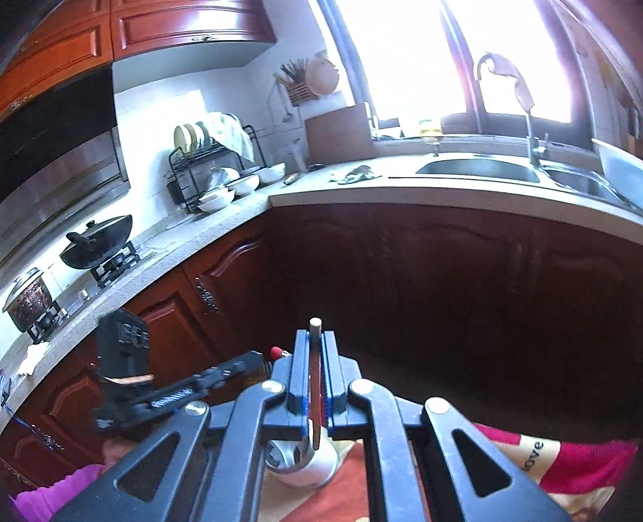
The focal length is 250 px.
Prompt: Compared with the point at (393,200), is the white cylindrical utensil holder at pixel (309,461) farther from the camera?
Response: No

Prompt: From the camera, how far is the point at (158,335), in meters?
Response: 0.637

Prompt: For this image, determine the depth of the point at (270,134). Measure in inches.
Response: 53.5

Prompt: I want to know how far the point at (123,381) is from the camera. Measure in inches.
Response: 5.8

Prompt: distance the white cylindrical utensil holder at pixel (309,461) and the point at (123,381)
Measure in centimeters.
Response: 24.3

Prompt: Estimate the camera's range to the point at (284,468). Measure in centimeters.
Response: 24.7

